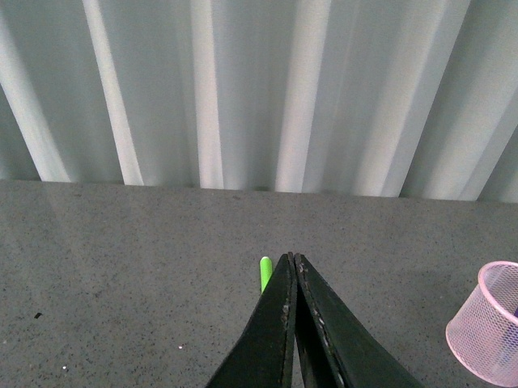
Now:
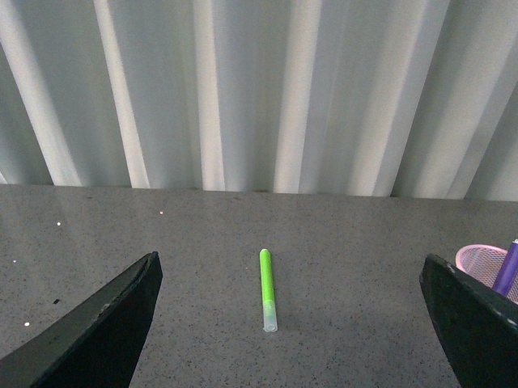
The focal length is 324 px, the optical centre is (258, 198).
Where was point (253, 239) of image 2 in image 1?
[253, 244]
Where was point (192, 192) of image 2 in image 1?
[188, 190]
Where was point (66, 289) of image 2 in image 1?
[49, 301]
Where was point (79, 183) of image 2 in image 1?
[68, 178]
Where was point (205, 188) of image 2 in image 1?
[202, 186]
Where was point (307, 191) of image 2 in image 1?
[311, 191]
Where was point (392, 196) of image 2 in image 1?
[401, 196]
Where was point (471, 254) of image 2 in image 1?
[494, 271]
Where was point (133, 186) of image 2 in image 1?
[126, 182]
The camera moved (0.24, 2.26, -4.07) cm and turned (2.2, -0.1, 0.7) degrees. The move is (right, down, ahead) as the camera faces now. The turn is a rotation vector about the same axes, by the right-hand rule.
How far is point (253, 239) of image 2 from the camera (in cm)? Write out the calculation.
In image 1: (253, 244)
Lens distortion: small
Without the rotation = (253, 244) rotated by (-2.2, 0.1, -0.7) degrees = (254, 257)
Parallax in y = 257 − 239 = 18 px
Pixels from centre = 257 − 198 = 59 px
Depth = (focal length × move down − pixels from centre × move ahead) ÷ parallax = (324 × 2.26 − 59 × (-4.07)) ÷ 18 = (732.24 − (-240.13)) ÷ 18 = 972.37 ÷ 18 = 54.0 cm
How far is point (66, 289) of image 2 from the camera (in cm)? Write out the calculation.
In image 1: (49, 301)
Lens distortion: small
Without the rotation = (49, 301) rotated by (-2.2, 0.1, -0.7) degrees = (48, 317)
Parallax in y = 317 − 289 = 28 px
Pixels from centre = 317 − 198 = 119 px
Depth = (focal length × move down − pixels from centre × move ahead) ÷ parallax = (324 × 2.26 − 119 × (-4.07)) ÷ 28 = (732.24 − (-484.33)) ÷ 28 = 1216.57 ÷ 28 = 43.4 cm
